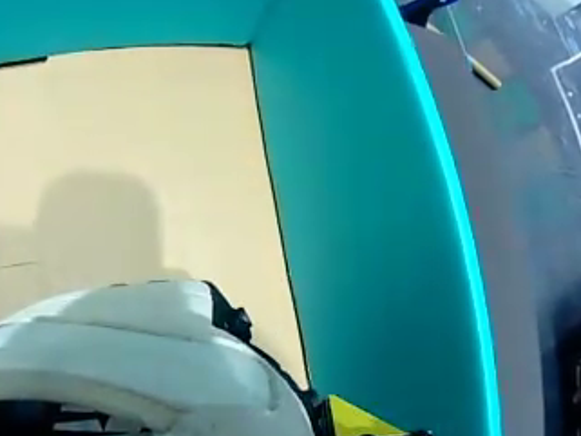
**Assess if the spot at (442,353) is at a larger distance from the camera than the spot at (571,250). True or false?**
False.

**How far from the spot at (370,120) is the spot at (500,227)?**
0.268 meters.

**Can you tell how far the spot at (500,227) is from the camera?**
0.343 meters.

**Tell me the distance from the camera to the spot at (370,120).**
0.148 meters.

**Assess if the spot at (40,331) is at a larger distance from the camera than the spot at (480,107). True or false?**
False.

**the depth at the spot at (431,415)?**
0.123 meters.

